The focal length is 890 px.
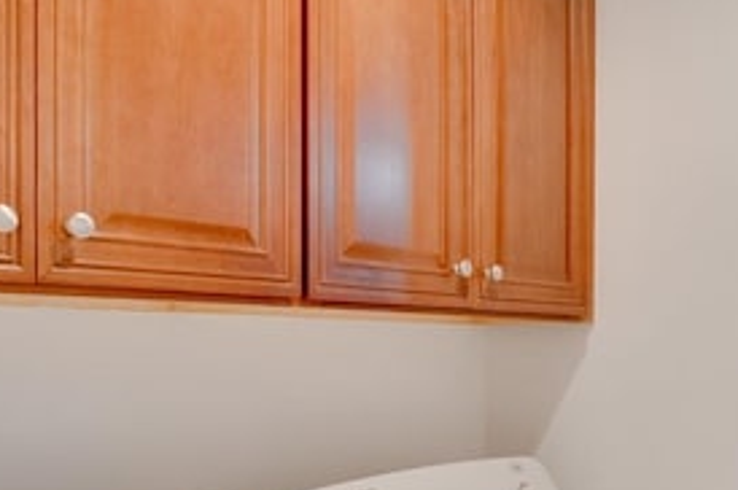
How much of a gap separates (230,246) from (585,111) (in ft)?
3.25

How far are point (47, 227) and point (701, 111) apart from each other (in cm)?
129

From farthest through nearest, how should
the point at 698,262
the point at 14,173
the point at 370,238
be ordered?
the point at 698,262, the point at 370,238, the point at 14,173

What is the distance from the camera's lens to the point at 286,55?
4.80 ft

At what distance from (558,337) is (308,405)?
0.61 meters

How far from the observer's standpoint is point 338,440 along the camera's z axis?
1978 millimetres

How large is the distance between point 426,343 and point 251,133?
0.93 metres

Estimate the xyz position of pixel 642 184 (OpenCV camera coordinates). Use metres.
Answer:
(0.60, -0.14, 1.94)

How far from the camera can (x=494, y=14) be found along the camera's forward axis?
5.90 ft

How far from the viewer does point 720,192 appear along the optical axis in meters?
1.81

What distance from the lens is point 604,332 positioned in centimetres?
199

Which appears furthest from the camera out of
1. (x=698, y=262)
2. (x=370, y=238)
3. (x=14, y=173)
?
(x=698, y=262)

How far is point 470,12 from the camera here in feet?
5.75

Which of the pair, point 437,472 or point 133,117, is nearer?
point 133,117

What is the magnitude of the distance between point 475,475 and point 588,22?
104 cm

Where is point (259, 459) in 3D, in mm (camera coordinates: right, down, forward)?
(-213, 432, 1839)

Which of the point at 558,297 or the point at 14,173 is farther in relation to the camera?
the point at 558,297

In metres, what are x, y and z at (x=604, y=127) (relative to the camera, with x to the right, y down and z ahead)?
(0.54, -0.27, 2.02)

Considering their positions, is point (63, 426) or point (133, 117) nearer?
point (133, 117)

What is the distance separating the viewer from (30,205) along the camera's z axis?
1187 millimetres

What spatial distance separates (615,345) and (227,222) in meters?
0.99

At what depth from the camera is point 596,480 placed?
77.6 inches

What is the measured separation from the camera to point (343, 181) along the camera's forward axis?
1.50 m
